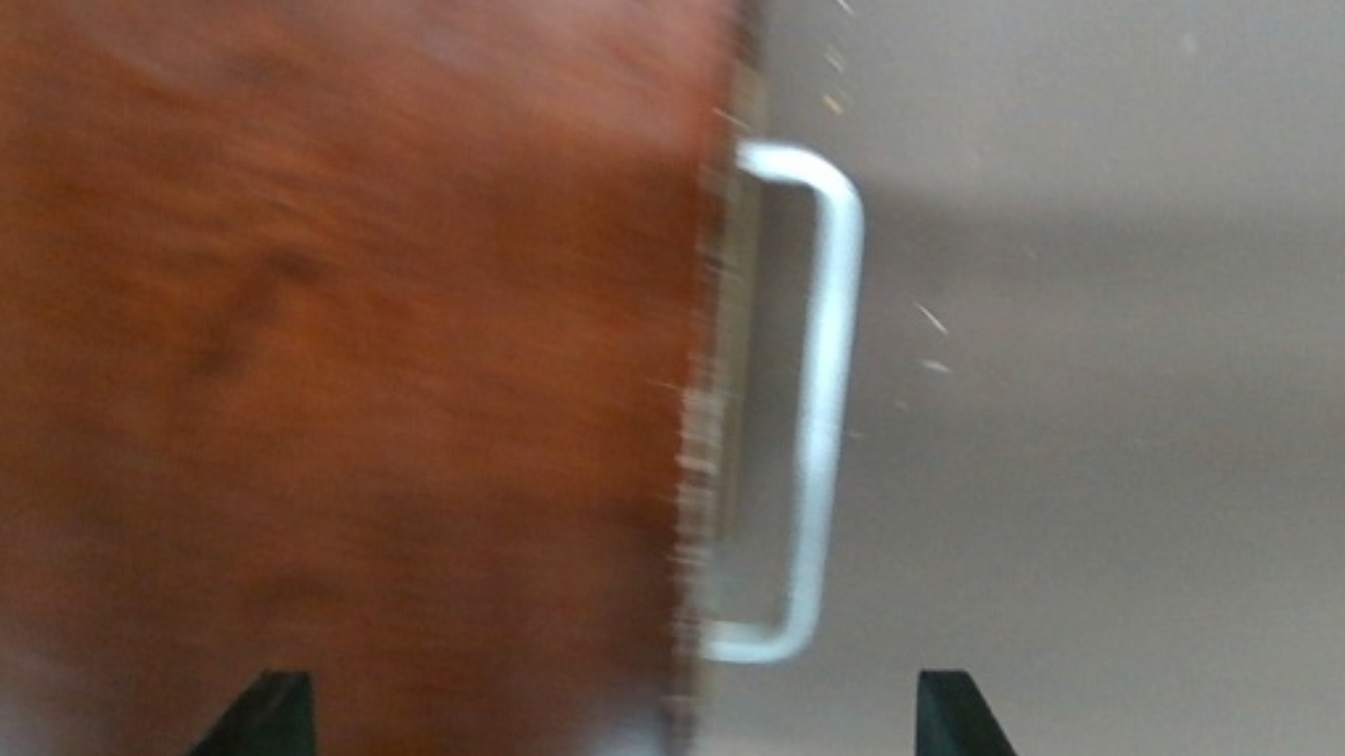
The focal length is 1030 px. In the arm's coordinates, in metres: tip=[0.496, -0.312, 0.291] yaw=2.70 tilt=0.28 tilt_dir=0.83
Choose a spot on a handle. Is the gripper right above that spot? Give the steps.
Handle: pixel (809, 403)
Going straight down, the gripper lands at: (669, 448)
Error right in the image ≈ 0.043 m
Error up in the image ≈ -0.084 m, ignoring height (the point only appears above the landing spot because of the viewpoint)
Image right, in the arm's axes = (cos(yaw), sin(yaw)) = (cos(2.70), sin(2.70)) = (-0.904, 0.427)
Image up, in the arm's axes = (-sin(yaw), cos(yaw)) = (-0.427, -0.904)
Move = error right × image right + error up × image up = 0.043 × (-0.904, 0.427) + (-0.084) × (-0.427, -0.904) = (-0.003, 0.094) m
Goal = tip + move = (0.496, -0.312) + (-0.003, 0.094) = (0.493, -0.218) m
Distance to move = √((-0.003)² + 0.094²) = 0.094 m
Lined up (within 0.02 m)? 0.094 ≥ 0.02, so no
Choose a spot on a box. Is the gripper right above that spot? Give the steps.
Box: pixel (276, 260)
Going straight down, the gripper lands at: (669, 448)
Error right in the image ≈ -0.092 m
Error up in the image ≈ 0.046 m
Image right, in the arm's axes = (cos(yaw), sin(yaw)) = (cos(2.70), sin(2.70)) = (-0.904, 0.427)
Image up, in the arm's axes = (-sin(yaw), cos(yaw)) = (-0.427, -0.904)
Move = error right × image right + error up × image up = -0.092 × (-0.904, 0.427) + 0.046 × (-0.427, -0.904) = (0.064, -0.081) m
Goal = tip + move = (0.496, -0.312) + (0.064, -0.081) = (0.560, -0.393) m
Distance to move = √(0.064² + (-0.081)²) = 0.103 m
Lined up (within 0.02 m)? 0.103 ≥ 0.02, so no
